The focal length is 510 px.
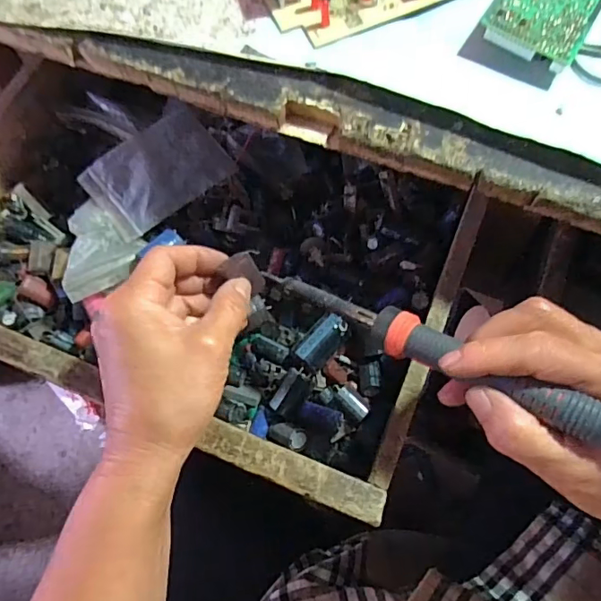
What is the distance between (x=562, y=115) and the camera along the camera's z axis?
0.881 ft

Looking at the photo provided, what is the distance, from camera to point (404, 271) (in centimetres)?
39.9

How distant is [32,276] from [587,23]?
0.408 metres

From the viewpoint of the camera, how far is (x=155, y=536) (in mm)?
274

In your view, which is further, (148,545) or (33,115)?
(33,115)

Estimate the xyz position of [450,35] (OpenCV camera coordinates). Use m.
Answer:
(0.090, -0.159, 0.298)

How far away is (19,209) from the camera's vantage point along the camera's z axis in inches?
16.73

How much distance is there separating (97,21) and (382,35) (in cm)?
17.9

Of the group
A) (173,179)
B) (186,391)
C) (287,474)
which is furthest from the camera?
(173,179)

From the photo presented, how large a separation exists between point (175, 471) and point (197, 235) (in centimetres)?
19.9

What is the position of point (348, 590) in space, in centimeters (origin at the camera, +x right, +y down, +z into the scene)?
(4.1, 24.1, 42.8)

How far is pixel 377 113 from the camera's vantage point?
286 mm

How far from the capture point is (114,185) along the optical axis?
0.394 m

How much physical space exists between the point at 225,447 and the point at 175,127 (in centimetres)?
24.9

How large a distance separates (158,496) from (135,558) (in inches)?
1.17

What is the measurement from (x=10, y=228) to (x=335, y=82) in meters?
0.276

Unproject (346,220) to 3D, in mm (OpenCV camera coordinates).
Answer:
(39, -67, 425)

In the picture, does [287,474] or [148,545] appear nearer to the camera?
[148,545]

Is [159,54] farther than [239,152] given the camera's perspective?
No

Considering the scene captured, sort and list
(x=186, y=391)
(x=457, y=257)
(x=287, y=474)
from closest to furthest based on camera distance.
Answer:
(x=186, y=391), (x=287, y=474), (x=457, y=257)

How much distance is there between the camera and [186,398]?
267 mm

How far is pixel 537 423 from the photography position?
0.231m

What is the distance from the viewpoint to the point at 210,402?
0.901 feet
